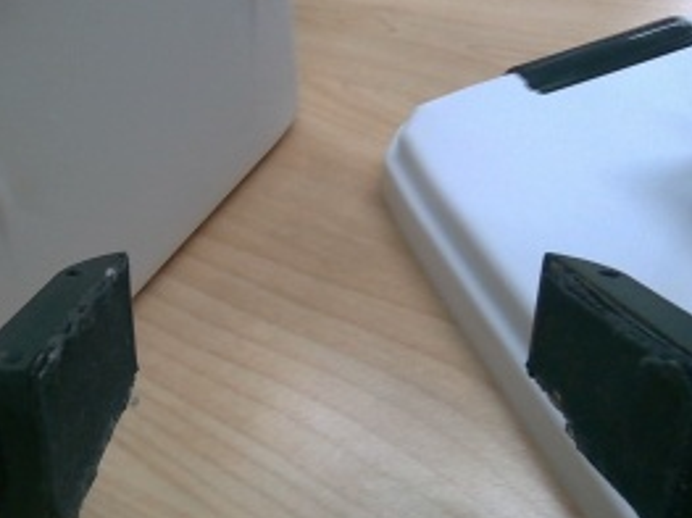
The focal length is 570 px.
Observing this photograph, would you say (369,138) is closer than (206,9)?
No

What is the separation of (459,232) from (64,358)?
0.406 ft

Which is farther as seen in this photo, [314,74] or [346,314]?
[314,74]

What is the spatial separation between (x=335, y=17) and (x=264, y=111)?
0.120m

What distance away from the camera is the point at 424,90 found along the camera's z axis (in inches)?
9.89

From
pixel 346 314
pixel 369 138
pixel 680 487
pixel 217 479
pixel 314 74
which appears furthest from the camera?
pixel 314 74

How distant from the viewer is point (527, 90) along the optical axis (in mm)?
202

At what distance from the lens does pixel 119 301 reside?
0.087 meters

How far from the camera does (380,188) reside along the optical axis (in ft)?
0.704

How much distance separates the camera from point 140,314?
184mm

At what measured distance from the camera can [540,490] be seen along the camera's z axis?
14.6cm

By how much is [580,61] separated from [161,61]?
14.6cm

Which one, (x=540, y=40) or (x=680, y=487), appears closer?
(x=680, y=487)

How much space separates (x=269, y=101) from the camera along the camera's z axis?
20.6 cm

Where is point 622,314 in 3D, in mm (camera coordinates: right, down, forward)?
(37, 7, 81)

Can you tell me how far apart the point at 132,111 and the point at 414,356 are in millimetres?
104

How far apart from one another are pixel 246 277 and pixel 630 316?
0.133 metres

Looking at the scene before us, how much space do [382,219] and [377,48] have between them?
0.113 meters

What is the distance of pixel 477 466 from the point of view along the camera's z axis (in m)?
0.150

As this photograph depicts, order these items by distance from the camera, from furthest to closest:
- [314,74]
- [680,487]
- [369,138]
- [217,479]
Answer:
[314,74]
[369,138]
[217,479]
[680,487]

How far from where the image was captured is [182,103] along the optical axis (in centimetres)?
16.2

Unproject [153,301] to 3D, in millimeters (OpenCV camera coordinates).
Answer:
(-65, 14, 187)

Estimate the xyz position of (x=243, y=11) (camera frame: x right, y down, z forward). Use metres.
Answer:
(-0.032, -0.076, 0.172)
